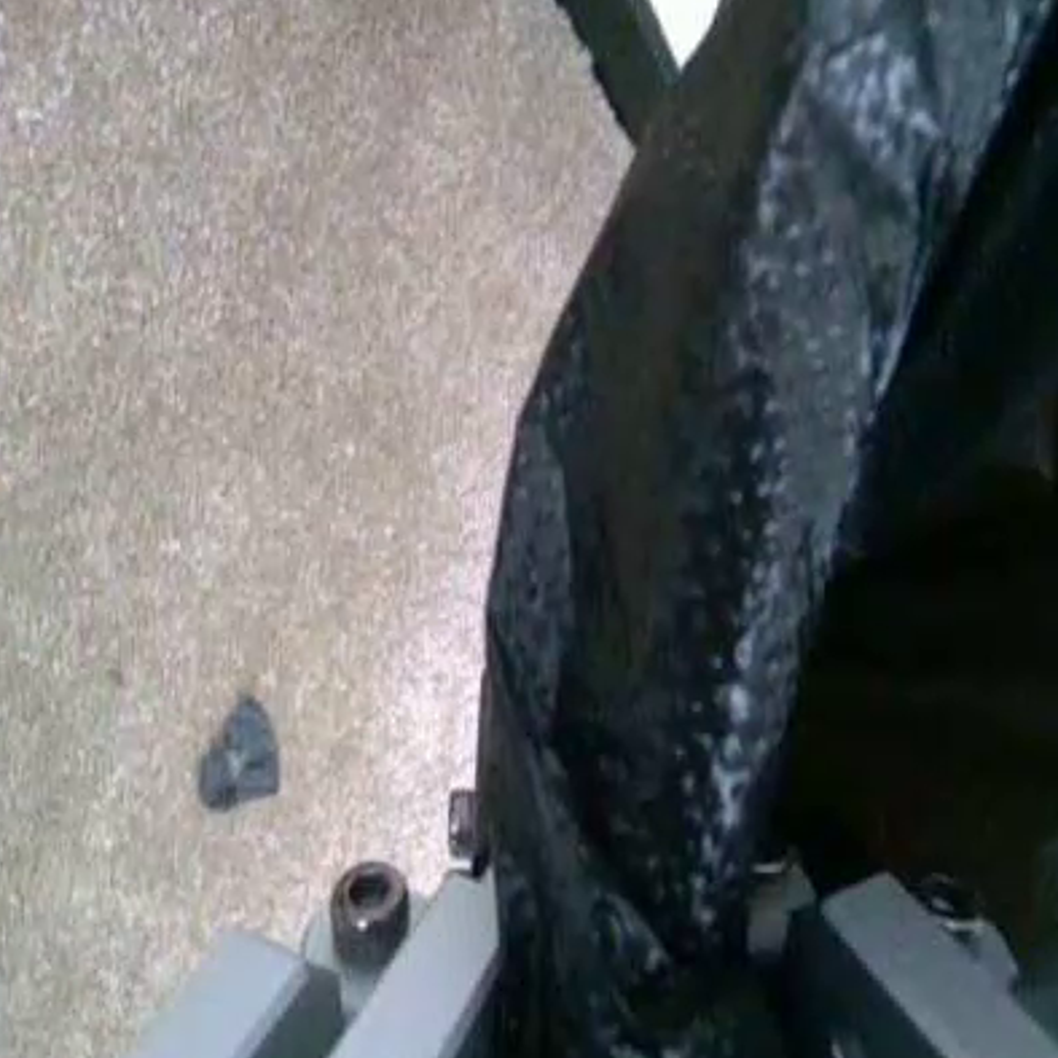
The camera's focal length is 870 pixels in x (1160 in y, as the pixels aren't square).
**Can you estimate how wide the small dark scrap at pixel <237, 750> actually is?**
approximately 3.8 centimeters

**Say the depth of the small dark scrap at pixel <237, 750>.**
approximately 44.1 centimeters

